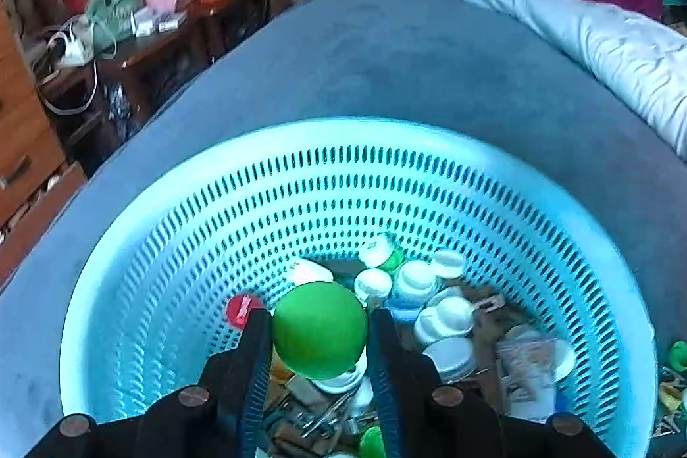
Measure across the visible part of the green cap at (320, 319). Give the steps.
Actual span ≈ 3.0 cm
Opposite edges: (320, 281), (320, 380)
Apparent span = 380 − 281 = 99 px
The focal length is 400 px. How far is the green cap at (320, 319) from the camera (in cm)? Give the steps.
Distance from the camera = focal length × actual span ÷ apparent span = 400 × 3.0 ÷ 99 = 12.1 cm
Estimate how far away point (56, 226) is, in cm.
41.8
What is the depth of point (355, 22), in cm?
80.9
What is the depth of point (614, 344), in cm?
18.7
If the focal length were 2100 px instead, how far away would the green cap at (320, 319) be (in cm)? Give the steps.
Distance from the camera = focal length × actual span ÷ apparent span = 2100 × 3.0 ÷ 99 = 63.6 cm
